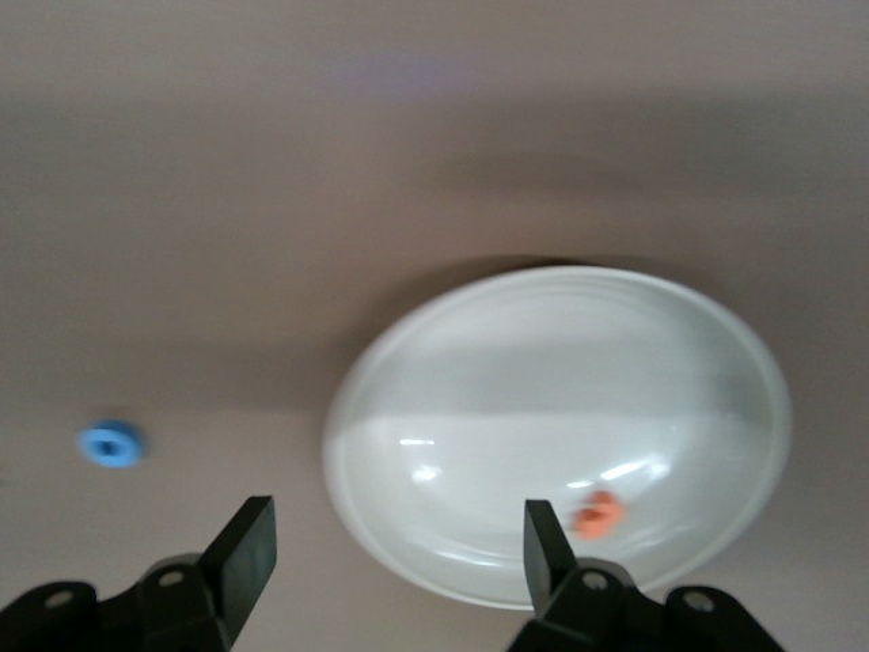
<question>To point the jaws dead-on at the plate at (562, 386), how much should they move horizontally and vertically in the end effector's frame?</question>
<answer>Right by 6.8 centimeters, then up by 2.5 centimeters.</answer>
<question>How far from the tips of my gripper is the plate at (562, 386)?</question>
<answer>10.6 centimeters.</answer>
